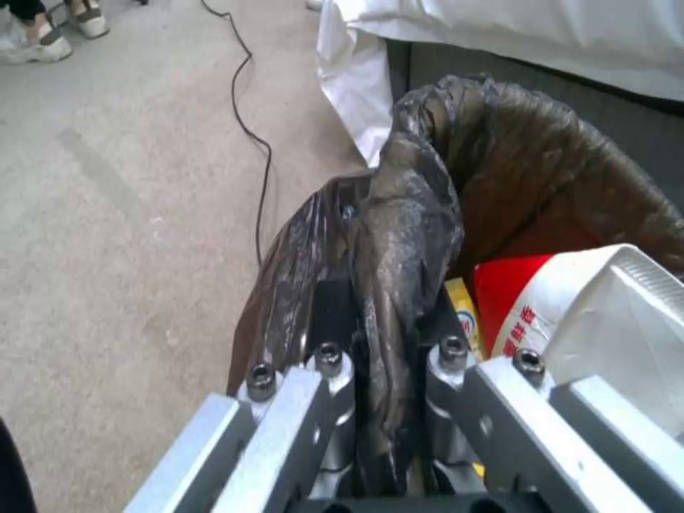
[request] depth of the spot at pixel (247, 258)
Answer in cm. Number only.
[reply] 71.8
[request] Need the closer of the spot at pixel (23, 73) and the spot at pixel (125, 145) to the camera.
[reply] spot at pixel (125, 145)
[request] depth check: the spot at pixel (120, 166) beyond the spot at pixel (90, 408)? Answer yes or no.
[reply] Yes
